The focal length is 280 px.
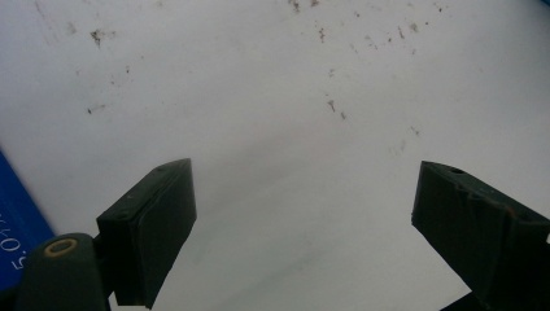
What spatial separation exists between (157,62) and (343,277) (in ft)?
0.59

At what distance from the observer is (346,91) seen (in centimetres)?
18.1

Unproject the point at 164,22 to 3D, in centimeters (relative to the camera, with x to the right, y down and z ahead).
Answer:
(-6.6, -7.9, 16.5)

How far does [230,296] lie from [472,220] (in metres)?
0.15

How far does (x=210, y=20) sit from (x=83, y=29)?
2.83 inches

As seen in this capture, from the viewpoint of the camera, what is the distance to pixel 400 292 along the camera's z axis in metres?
0.19

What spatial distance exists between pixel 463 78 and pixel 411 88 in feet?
0.13

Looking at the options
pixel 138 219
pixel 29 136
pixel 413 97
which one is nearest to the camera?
pixel 138 219

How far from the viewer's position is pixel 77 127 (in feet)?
0.53

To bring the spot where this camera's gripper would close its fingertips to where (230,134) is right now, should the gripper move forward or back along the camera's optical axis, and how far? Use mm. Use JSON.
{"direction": "forward", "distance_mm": 59}

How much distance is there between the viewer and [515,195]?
0.20 meters

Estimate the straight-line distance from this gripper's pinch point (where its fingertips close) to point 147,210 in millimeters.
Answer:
61

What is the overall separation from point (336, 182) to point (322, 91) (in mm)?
59

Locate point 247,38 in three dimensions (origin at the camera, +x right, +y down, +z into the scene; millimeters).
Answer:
(-17, -72, 171)

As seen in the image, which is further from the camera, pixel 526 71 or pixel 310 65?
pixel 526 71

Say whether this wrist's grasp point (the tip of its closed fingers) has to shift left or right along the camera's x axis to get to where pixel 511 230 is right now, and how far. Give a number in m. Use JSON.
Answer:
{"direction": "right", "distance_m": 0.040}

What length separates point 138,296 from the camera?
6.8cm

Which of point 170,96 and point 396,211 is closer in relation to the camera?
point 170,96

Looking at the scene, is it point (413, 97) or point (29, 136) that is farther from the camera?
point (413, 97)

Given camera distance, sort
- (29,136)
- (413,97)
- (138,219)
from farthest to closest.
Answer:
(413,97) → (29,136) → (138,219)

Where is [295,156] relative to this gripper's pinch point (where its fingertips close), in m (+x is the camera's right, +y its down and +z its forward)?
(0.003, -0.007, 0.065)

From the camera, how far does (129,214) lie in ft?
0.21

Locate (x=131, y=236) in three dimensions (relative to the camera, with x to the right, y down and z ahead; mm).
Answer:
(-32, 18, 63)

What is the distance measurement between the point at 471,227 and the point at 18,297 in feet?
0.32

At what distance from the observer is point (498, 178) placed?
0.20 m

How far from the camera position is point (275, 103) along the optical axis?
0.17 meters

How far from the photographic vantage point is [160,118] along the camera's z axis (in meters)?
0.17
